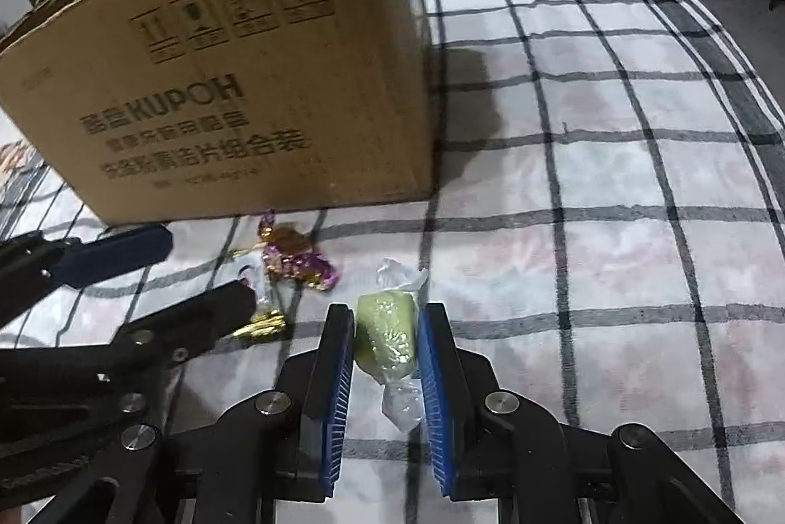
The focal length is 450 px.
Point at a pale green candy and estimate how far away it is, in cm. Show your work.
Position in the image: (384, 317)
Edge pixels: (384, 291), (385, 382)
Apparent size = √((385 - 384)² + (382 - 291)²) = 91 px
Physical size ≈ 2.7 cm
Distance = focal length × physical size / apparent size = 450 × 2.7 / 91 = 13.4 cm
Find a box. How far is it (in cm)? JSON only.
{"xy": [234, 60], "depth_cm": 16.4}
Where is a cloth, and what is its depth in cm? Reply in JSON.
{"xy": [631, 234], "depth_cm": 18.3}
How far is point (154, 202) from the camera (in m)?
0.25
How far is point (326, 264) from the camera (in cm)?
21.1
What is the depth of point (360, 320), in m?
0.13
